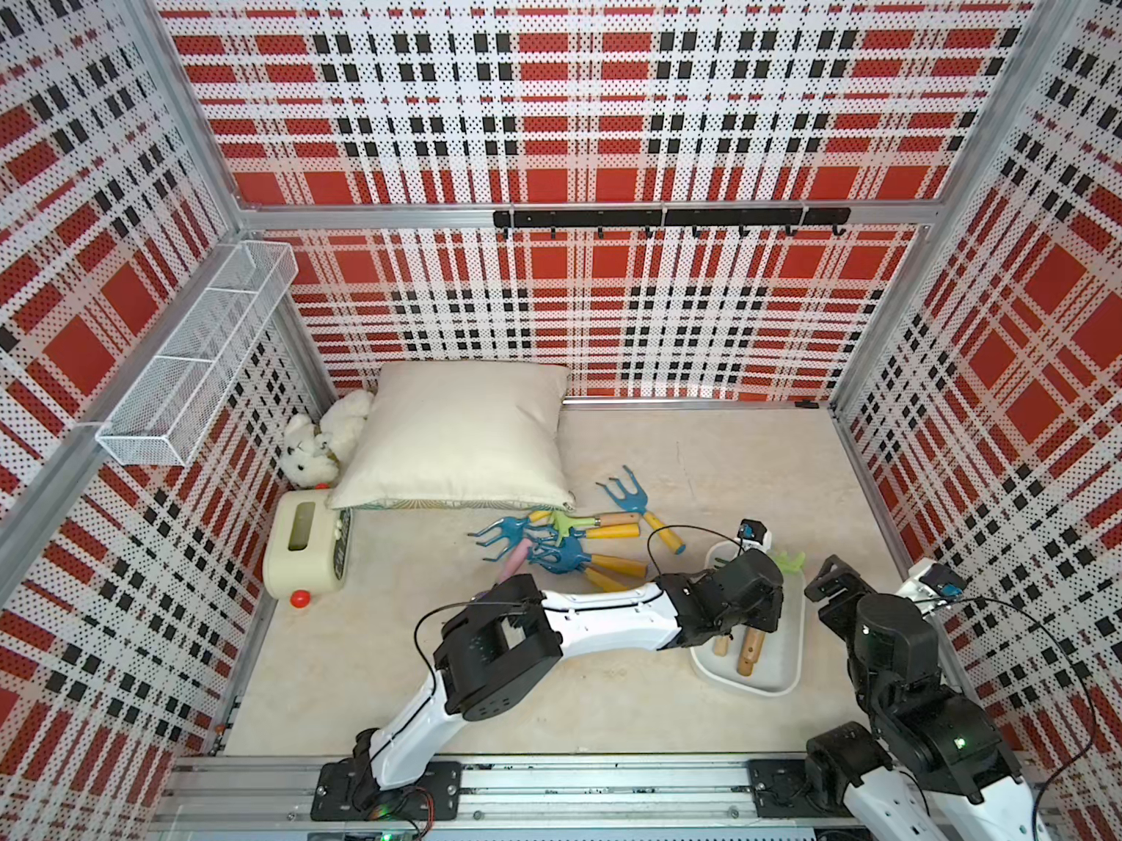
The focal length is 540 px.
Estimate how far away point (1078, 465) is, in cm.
70.1
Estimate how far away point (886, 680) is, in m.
0.537
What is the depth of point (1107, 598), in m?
0.665
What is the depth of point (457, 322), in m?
1.131
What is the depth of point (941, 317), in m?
0.953
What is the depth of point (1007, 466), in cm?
81.3
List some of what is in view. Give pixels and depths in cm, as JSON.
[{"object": "cream retro radio clock", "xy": [307, 543], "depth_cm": 89.9}, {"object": "white plush toy", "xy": [312, 448], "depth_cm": 105.3}, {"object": "cream pillow", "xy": [459, 434], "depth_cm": 102.0}]
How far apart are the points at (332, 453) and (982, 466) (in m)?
1.156
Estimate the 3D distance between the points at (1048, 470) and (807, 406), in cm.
54.8
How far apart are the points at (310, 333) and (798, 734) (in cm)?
116.1
